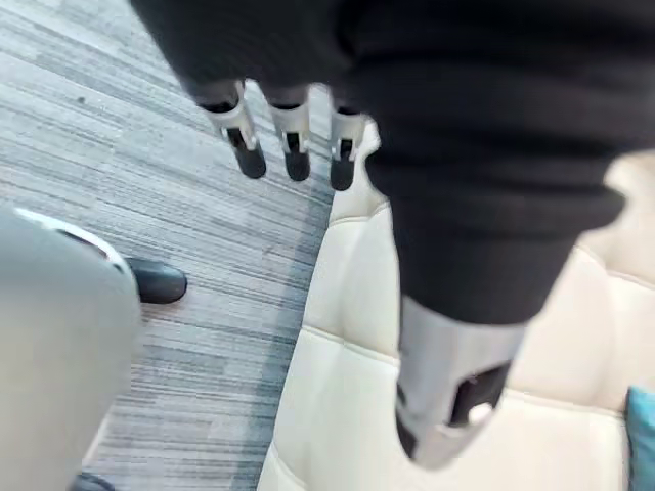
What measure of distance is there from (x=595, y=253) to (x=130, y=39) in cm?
76.2

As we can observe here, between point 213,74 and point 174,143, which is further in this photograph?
point 174,143

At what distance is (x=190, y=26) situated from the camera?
5.8 centimetres

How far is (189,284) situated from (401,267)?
1.780 feet

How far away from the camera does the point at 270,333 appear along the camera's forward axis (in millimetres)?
589

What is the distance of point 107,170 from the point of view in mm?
489

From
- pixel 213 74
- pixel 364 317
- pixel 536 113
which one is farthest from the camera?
pixel 364 317

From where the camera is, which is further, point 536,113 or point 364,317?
point 364,317

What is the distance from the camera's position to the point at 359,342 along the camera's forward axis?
0.354m

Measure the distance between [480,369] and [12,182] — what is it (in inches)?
24.75

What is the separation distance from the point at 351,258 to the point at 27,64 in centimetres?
56.9

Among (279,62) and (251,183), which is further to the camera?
(251,183)

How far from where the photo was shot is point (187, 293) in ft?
1.754

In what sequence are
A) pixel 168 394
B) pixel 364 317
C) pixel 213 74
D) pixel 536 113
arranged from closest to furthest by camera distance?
pixel 536 113 → pixel 213 74 → pixel 364 317 → pixel 168 394

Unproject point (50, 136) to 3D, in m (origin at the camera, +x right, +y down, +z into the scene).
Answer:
(-0.428, -0.178, 0.460)

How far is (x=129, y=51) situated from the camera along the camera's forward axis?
518mm

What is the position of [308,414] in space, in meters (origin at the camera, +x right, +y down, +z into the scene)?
(-0.034, 0.205, 0.395)

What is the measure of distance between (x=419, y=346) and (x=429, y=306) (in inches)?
0.43

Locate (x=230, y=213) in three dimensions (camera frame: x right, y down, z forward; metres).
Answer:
(-0.194, -0.078, 0.571)

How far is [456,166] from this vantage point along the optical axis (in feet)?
0.161

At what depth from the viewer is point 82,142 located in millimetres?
478

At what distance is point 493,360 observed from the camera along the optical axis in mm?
63

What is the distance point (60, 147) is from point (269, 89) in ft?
1.789
